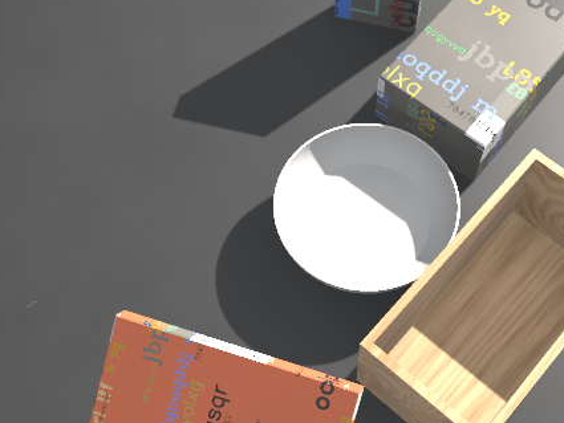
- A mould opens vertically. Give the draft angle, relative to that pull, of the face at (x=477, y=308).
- about 90°
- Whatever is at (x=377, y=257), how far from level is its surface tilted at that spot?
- about 0°
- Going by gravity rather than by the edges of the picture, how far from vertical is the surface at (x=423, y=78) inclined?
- about 90°
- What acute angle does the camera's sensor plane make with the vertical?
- about 64°
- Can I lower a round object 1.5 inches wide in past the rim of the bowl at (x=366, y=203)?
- yes
